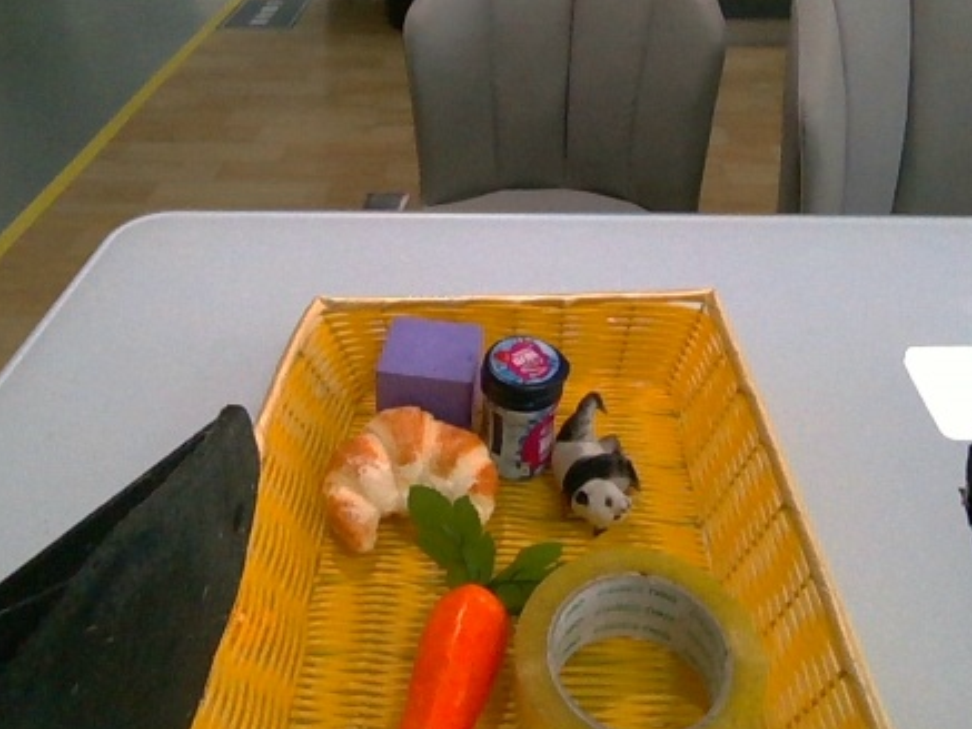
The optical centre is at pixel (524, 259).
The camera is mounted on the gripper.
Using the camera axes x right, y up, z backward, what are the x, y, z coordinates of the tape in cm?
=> (5.0, -15.8, -41.8)
